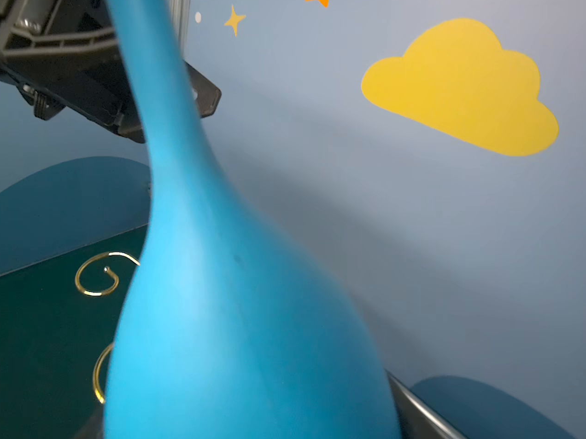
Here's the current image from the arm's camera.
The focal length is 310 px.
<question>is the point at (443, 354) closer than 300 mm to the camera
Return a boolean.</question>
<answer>False</answer>
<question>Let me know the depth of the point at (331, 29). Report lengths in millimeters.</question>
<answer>542 mm</answer>
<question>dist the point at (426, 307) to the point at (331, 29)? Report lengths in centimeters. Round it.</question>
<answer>48 cm</answer>
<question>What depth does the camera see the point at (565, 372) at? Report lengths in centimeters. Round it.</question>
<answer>50 cm</answer>
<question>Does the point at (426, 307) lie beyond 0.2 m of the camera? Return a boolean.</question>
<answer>True</answer>
